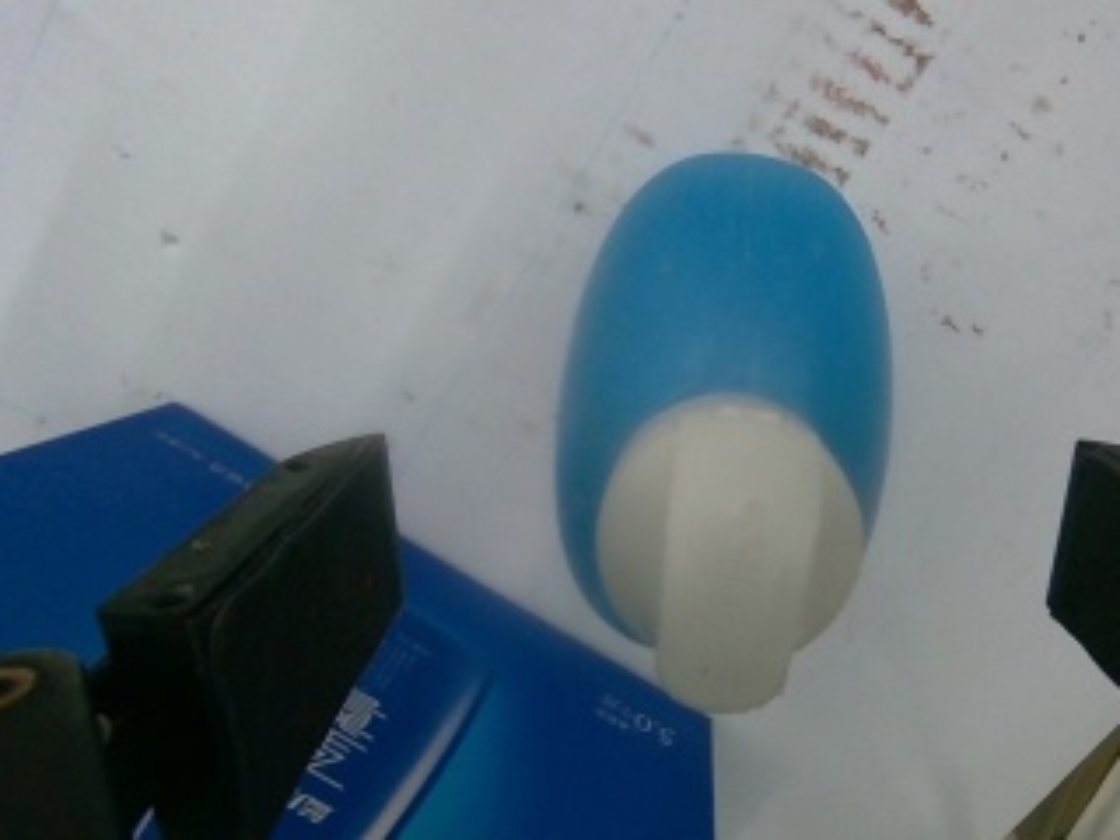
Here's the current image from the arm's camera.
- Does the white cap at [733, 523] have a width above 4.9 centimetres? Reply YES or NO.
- NO.
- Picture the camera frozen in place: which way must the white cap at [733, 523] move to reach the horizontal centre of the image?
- Left.
